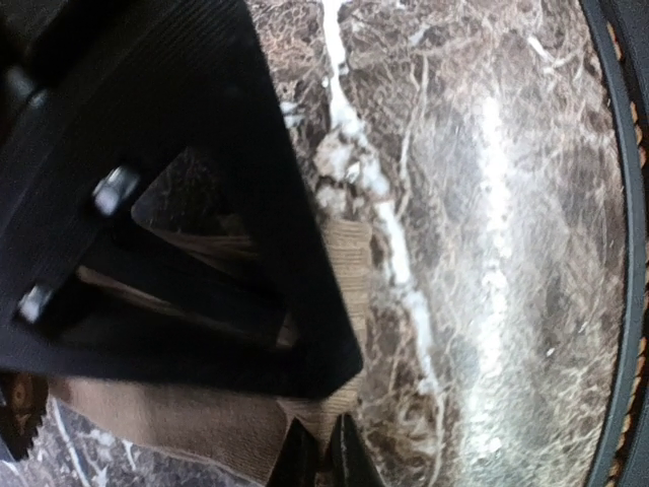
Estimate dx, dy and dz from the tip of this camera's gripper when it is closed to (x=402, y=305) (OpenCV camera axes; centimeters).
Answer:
(2.2, -3.4, 0.6)

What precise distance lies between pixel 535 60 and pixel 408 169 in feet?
0.206

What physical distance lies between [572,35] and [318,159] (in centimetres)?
10.7

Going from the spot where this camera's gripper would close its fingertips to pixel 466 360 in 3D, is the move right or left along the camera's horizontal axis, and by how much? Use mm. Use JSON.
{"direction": "right", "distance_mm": 42}

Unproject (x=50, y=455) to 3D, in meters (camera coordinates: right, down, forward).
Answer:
(-0.145, 0.114, 0.127)

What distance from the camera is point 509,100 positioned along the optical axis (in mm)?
92

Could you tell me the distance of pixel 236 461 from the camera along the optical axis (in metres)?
0.105

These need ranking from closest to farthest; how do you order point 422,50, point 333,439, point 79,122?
point 79,122, point 333,439, point 422,50

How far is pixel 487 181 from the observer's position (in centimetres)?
9.3

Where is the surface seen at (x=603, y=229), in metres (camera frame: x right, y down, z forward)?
(0.091, -0.005, 0.084)

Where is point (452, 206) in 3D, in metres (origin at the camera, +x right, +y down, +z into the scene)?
(0.039, -0.011, 0.095)

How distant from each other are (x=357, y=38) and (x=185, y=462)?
0.542 ft

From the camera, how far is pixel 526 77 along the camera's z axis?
0.091 metres

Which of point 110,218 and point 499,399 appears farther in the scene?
point 499,399

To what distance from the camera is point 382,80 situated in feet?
0.330

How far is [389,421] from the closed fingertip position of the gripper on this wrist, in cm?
2.1

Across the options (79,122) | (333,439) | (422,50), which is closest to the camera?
(79,122)

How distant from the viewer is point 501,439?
0.087 meters

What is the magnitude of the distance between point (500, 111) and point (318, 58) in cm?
6.1

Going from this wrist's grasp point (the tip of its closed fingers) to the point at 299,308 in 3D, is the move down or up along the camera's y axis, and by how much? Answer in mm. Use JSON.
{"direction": "up", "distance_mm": 40}

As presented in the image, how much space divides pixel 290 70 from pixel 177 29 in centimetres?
8.4

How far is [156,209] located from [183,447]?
8.9 cm

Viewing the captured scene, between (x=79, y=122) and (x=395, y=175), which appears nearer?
(x=79, y=122)

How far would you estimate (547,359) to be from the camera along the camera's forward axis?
0.086m

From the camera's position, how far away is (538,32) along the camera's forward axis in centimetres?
9.0

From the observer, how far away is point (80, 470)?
0.121m
